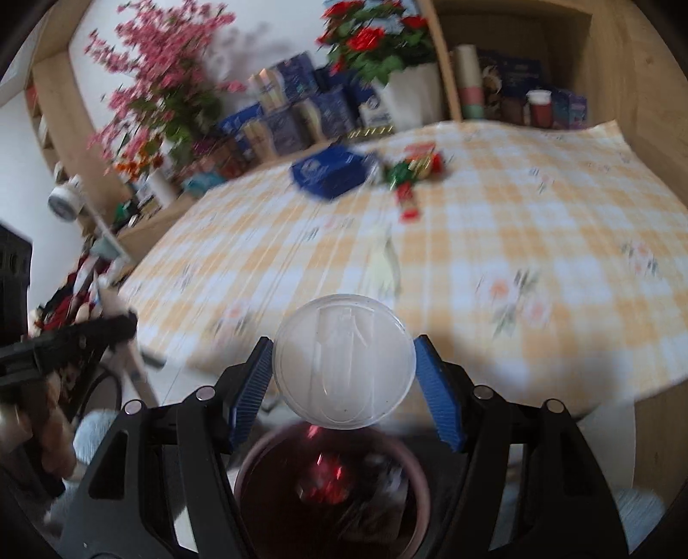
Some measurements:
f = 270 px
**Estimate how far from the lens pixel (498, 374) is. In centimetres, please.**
Its depth is about 15.0 centimetres.

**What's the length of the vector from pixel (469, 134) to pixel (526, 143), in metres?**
About 0.131 metres apart.

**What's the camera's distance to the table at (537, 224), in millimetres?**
Approximately 232 millimetres.

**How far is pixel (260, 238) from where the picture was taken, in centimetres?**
Maybe 38.4 centimetres.

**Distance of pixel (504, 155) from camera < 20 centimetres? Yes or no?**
no

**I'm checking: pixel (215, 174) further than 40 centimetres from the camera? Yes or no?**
yes

